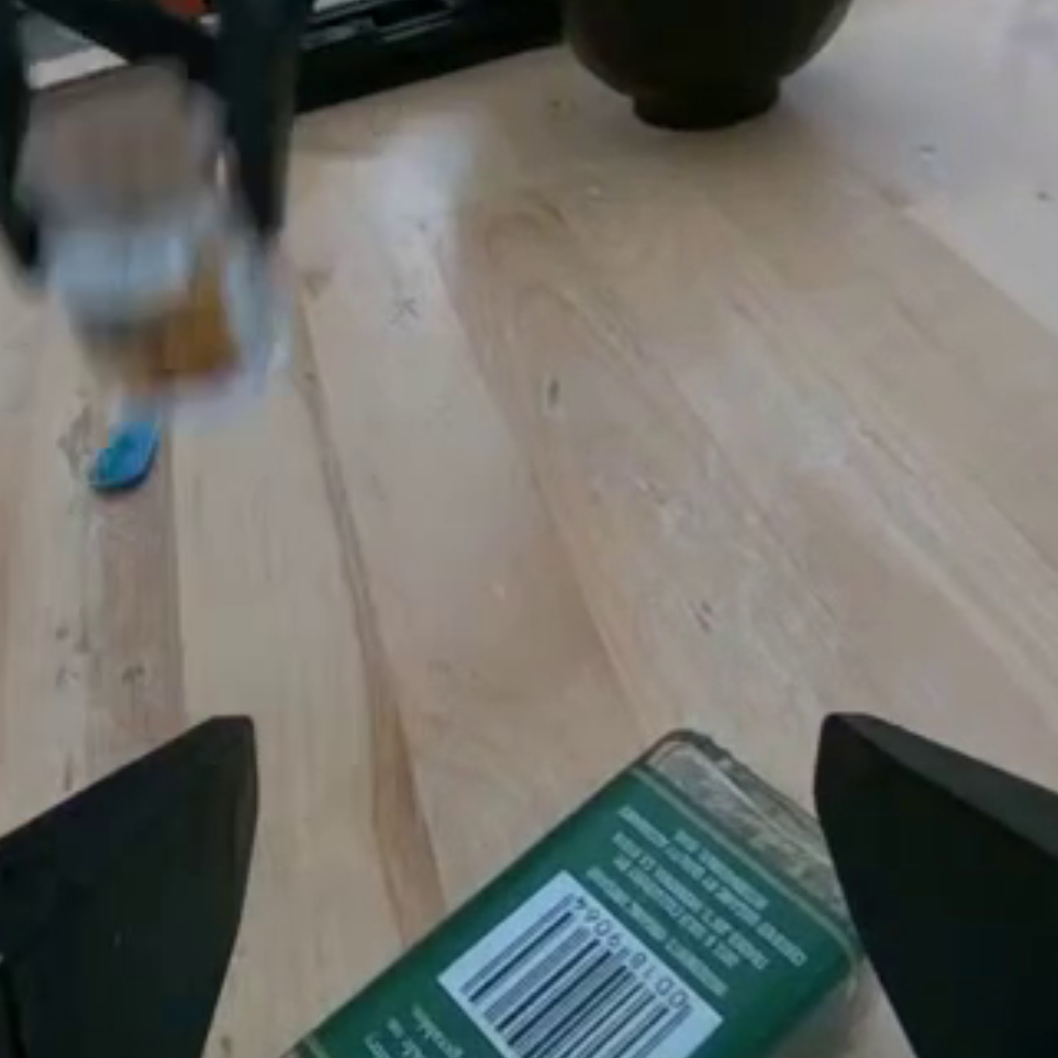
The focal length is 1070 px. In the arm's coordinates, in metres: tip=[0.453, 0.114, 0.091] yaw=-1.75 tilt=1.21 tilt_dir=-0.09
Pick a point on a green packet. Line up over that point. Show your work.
Green packet: pixel (611, 1016)
Where the gripper would land: (592, 961)
Error right in the picture ≈ 0.001 m
Error up in the picture ≈ -0.007 m
Picture right, in the arm's axes = (cos(yaw), sin(yaw)) = (cos(-1.75), sin(-1.75)) = (-0.178, -0.984)
Picture up, in the arm's axes = (-sin(yaw), cos(yaw)) = (0.984, -0.178)
Move = error right * picture right + error up * picture up = 0.001 * (-0.178, -0.984) + (-0.007) * (0.984, -0.178) = (-0.007, 0.000) m
New position = tip + move = (0.453, 0.114) + (-0.007, 0.000) = (0.446, 0.114) m
Distance to move = sqrt((-0.007)^2 + 0.000^2) = 0.007 m
Lined up before moving (within 0.02 m)? 0.007 < 0.02, so yes
